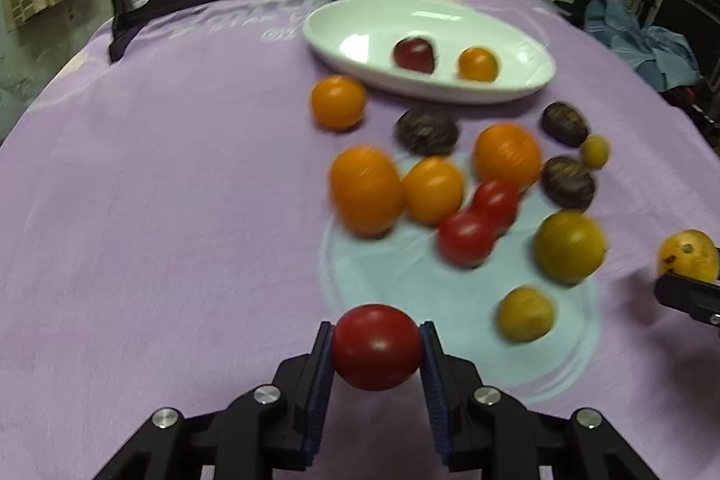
Sorting objects by depth in ascending order, with depth measured from the camera, which comes last, the red tomato at (376, 341) or the small orange at (435, 182)?
Answer: The small orange.
Using a depth slice that isolates whichever of the small orange at (435, 182) and the red tomato at (376, 341) is nearer, would the slice contain the red tomato at (376, 341)?
Answer: Yes.
Exchanging the yellowish fruit at (525, 313) with the red tomato at (376, 341), does the yellowish fruit at (525, 313) travel toward the image's left or right side?
Answer: Left.
After a horizontal flip of the picture, would the yellowish fruit at (525, 313) sit further to the left or right than the red tomato at (376, 341)?
Answer: Left.
